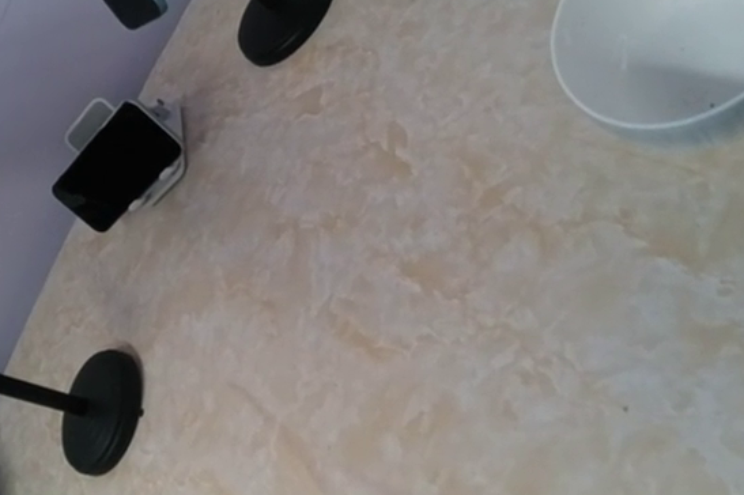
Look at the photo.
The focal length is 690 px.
Of the two sideways gaps around the stand near 101,408, is the gap to the left border the larger one?
[A] no
[B] yes
=> [A]
Would the dark phone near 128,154 survive a crop that discards the right half of the image?
[A] yes
[B] no
=> [A]
